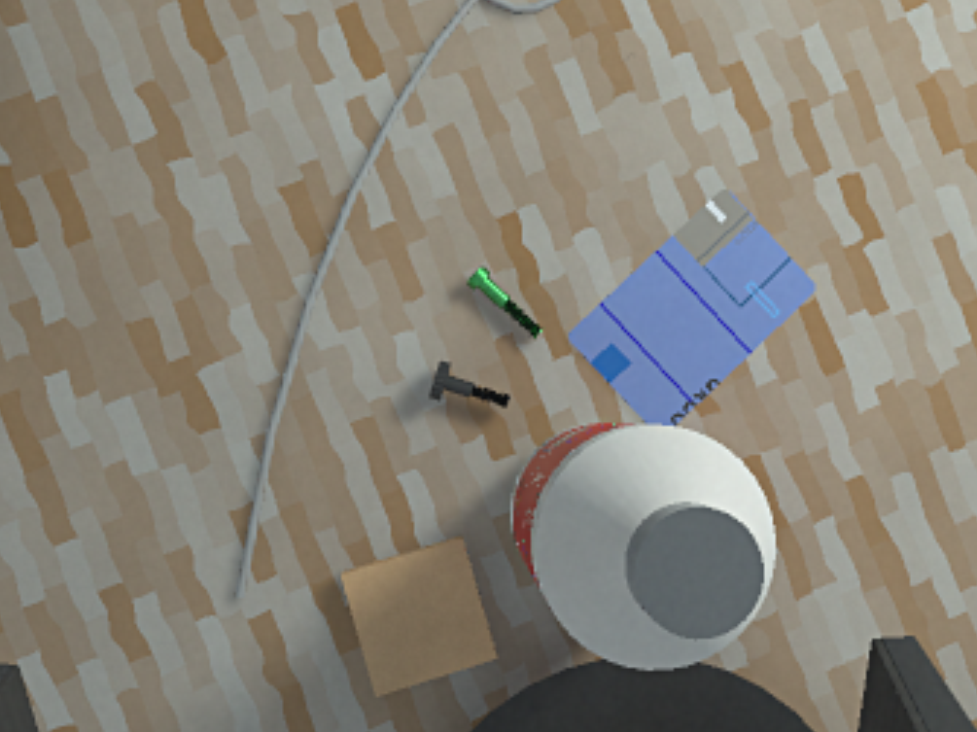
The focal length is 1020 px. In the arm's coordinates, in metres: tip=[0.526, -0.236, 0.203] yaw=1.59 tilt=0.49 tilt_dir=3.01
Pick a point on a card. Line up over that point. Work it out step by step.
Card: at (692, 310)
Going straight down, the gripper lands at: (448, 519)
Error right in the picture ≈ 0.095 m
Error up in the picture ≈ 0.077 m
Picture right, in the arm's axes = (cos(yaw), sin(yaw)) = (cos(1.59), sin(1.59)) = (-0.019, 1.000)
Picture up, in the arm's axes = (-sin(yaw), cos(yaw)) = (-1.000, -0.019)
Move = error right × picture right + error up × picture up = 0.095 × (-0.019, 1.000) + 0.077 × (-1.000, -0.019) = (-0.079, 0.094) m
Target = tip + move = (0.526, -0.236) + (-0.079, 0.094) = (0.447, -0.142) m
Length of the move = √((-0.079)² + 0.094²) = 0.123 m
Lined up before moving (within 0.02 m)? 0.123 ≥ 0.02, so no
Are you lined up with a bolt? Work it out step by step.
Bolt: at (462, 386)
Going straight down, the gripper lands at: (448, 519)
Error right in the picture ≈ 0.006 m
Error up in the picture ≈ 0.050 m
Picture right, in the arm's axes = (cos(yaw), sin(yaw)) = (cos(1.59), sin(1.59)) = (-0.019, 1.000)
Picture up, in the arm's axes = (-sin(yaw), cos(yaw)) = (-1.000, -0.019)
Move = error right × picture right + error up × picture up = 0.006 × (-0.019, 1.000) + 0.050 × (-1.000, -0.019) = (-0.050, 0.005) m
Target = tip + move = (0.526, -0.236) + (-0.050, 0.005) = (0.476, -0.231) m
Length of the move = √((-0.050)² + 0.005²) = 0.050 m
Lined up (within 0.02 m)? 0.050 ≥ 0.02, so no
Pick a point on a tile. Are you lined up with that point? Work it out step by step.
Tile: at (418, 616)
Going straight down, the gripper lands at: (448, 519)
Error right in the picture ≈ -0.012 m
Error up in the picture ≈ -0.034 m
Picture right, in the arm's axes = (cos(yaw), sin(yaw)) = (cos(1.59), sin(1.59)) = (-0.019, 1.000)
Picture up, in the arm's axes = (-sin(yaw), cos(yaw)) = (-1.000, -0.019)
Move = error right × picture right + error up × picture up = -0.012 × (-0.019, 1.000) + (-0.034) × (-1.000, -0.019) = (0.034, -0.011) m
Target = tip + move = (0.526, -0.236) + (0.034, -0.011) = (0.560, -0.247) m
Length of the move = √(0.034² + (-0.011)²) = 0.036 m
Lined up (within 0.02 m)? 0.036 ≥ 0.02, so no
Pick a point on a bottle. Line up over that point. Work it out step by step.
Bottle: at (666, 558)
Going straight down, the gripper lands at: (448, 519)
Error right in the picture ≈ 0.049 m
Error up in the picture ≈ 0.005 m, after correcting for the viewing angle (in raw pixels, the point is below the landing spot)
Picture right, in the arm's axes = (cos(yaw), sin(yaw)) = (cos(1.59), sin(1.59)) = (-0.019, 1.000)
Picture up, in the arm's axes = (-sin(yaw), cos(yaw)) = (-1.000, -0.019)
Move = error right × picture right + error up × picture up = 0.049 × (-0.019, 1.000) + 0.005 × (-1.000, -0.019) = (-0.006, 0.049) m
Target = tip + move = (0.526, -0.236) + (-0.006, 0.049) = (0.520, -0.187) m
Length of the move = √((-0.006)² + 0.049²) = 0.049 m
Lined up before moving (within 0.02 m)? 0.049 ≥ 0.02, so no
